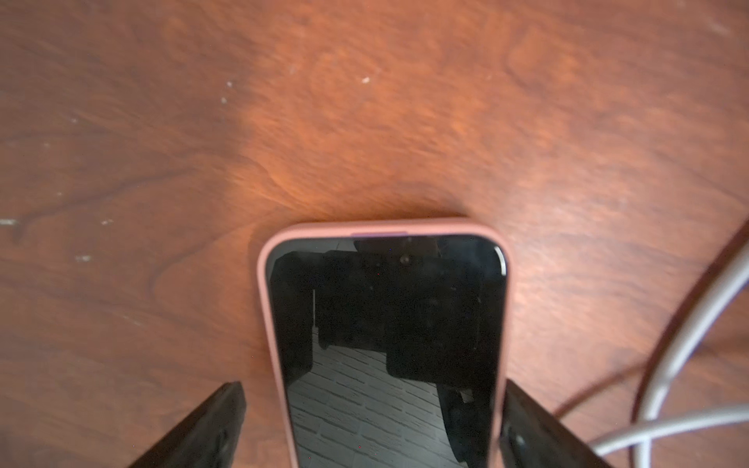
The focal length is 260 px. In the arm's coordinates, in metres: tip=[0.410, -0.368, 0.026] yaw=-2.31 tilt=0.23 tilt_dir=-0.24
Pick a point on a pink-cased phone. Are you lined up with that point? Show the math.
Pink-cased phone: pixel (385, 344)
Spot straight below the gripper: (370, 386)
Gap right in the image ≈ 0.006 m
Gap up in the image ≈ 0.017 m
Image right, in the arm's axes = (cos(yaw), sin(yaw)) = (cos(-2.31), sin(-2.31)) = (-0.674, -0.739)
Image up, in the arm's axes = (-sin(yaw), cos(yaw)) = (0.739, -0.674)
Move = gap right × image right + gap up × image up = 0.006 × (-0.674, -0.739) + 0.017 × (0.739, -0.674) = (0.009, -0.016) m
Goal = tip + move = (0.410, -0.368) + (0.009, -0.016) = (0.419, -0.384) m
Length of the move = √(0.009² + (-0.016)²) = 0.018 m
Lined up (within 0.02 m)? 0.018 < 0.02, so yes
